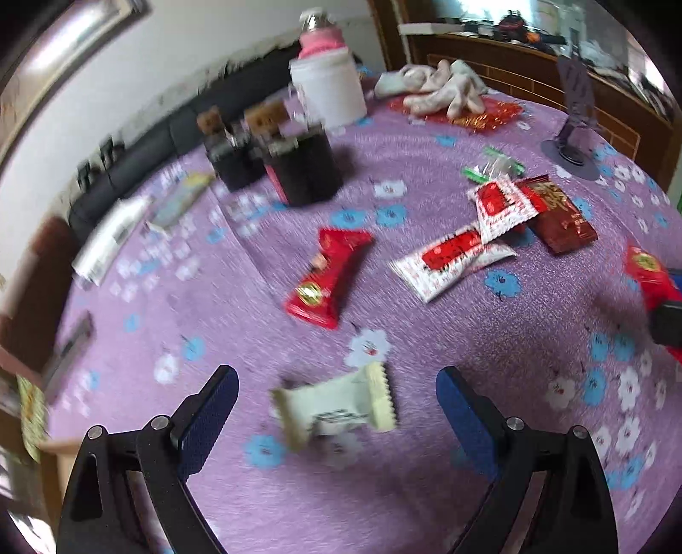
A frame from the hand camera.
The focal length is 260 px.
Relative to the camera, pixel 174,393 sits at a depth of 151 millimetres.
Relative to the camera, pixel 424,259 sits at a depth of 149 millimetres.
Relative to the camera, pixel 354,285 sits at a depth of 161 millimetres.
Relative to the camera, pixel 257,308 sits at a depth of 170 millimetres.
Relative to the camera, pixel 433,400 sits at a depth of 114 millimetres.
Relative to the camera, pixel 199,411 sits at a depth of 76 millimetres.
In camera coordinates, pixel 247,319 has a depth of 167 millimetres.
